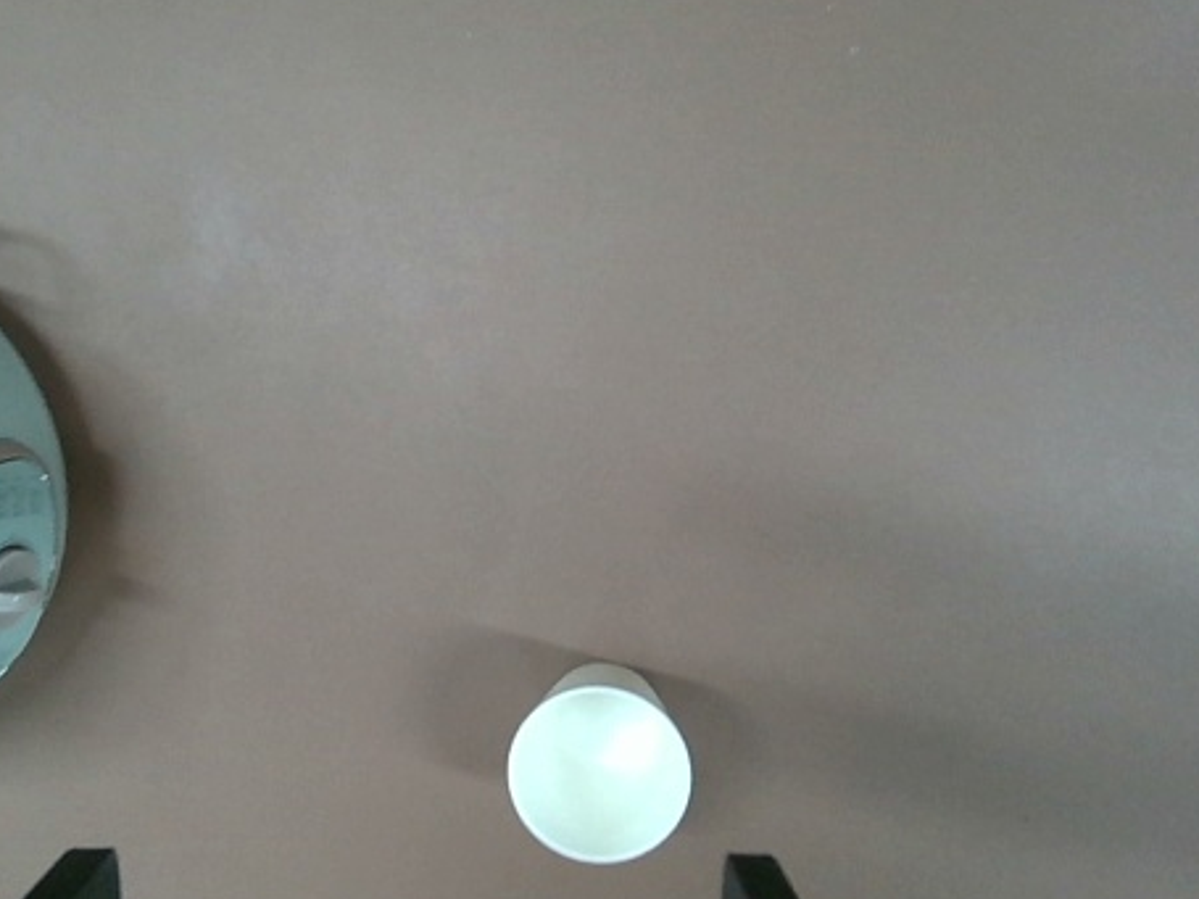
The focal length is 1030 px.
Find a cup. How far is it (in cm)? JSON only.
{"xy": [596, 763], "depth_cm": 44.4}
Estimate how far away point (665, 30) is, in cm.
46.5
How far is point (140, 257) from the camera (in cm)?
50.7
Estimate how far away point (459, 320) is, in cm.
49.3
